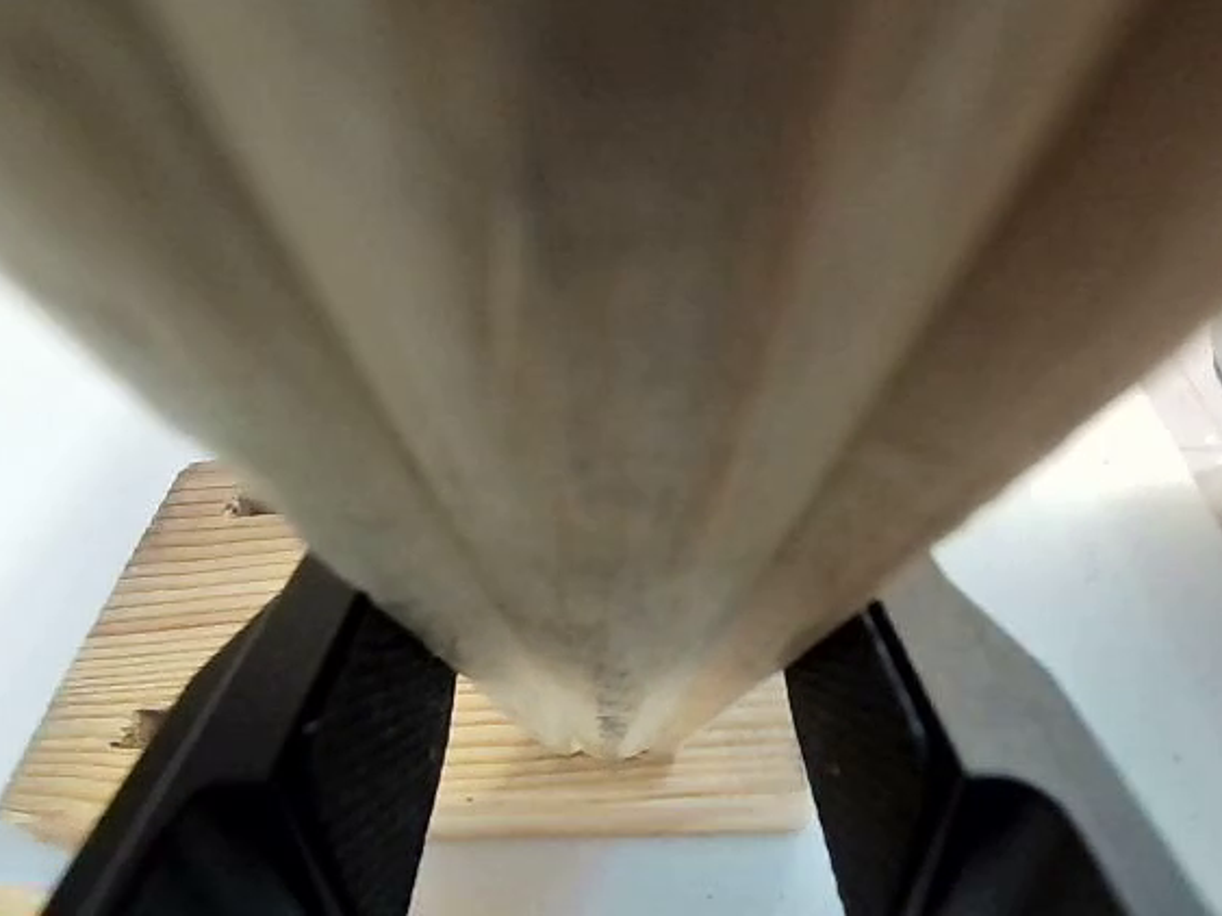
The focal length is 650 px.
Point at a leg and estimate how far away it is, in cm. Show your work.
Location: (580, 311)
Opposite edges: (51, 314), (1218, 314)
Span in the image = 1218 - 51 = 1167 px
True span ≈ 7.9 cm
Depth = focal length * true span / span in the image = 650 * 7.9 / 1167 = 4.4 cm
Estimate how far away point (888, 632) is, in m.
0.06
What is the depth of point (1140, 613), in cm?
20.2
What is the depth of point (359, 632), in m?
0.06
